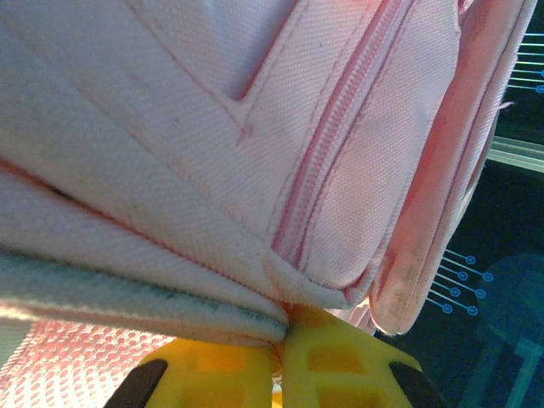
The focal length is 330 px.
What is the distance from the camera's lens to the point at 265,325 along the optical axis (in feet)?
0.228

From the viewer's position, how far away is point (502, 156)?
2.312 feet

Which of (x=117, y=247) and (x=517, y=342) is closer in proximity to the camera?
(x=117, y=247)

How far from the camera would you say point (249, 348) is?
68mm

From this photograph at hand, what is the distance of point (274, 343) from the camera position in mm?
70

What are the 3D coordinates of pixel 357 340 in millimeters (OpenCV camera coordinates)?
(18, 29, 70)

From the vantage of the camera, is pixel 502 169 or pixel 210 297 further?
pixel 502 169

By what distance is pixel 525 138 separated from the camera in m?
0.675

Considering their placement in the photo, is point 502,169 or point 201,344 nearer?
point 201,344

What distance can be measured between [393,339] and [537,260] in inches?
12.13

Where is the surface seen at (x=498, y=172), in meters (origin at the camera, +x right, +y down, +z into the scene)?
(0.493, -0.066, 0.712)

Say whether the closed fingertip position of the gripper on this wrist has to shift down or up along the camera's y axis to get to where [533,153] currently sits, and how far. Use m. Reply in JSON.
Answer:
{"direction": "up", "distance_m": 0.137}

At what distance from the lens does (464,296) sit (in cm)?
64.1

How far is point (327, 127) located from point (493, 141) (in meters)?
0.795

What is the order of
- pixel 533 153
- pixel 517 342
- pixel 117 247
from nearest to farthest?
pixel 117 247
pixel 517 342
pixel 533 153

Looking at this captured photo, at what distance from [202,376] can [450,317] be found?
70.5 cm

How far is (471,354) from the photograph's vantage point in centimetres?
59.9

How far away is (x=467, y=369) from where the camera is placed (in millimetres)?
593

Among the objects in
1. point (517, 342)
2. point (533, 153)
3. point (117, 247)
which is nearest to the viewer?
point (117, 247)

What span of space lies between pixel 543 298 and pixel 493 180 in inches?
9.92

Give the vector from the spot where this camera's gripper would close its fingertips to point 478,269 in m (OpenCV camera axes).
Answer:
(0.409, 0.096, 0.557)

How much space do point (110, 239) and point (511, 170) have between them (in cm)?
85.0

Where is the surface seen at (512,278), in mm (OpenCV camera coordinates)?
(458, 142, 621)

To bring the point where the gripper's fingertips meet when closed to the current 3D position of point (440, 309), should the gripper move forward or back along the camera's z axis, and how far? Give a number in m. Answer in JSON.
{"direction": "forward", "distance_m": 0.554}

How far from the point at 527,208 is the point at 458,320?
0.875 feet

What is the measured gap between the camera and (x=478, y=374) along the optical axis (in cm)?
58.3

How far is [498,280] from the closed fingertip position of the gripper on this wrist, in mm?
700
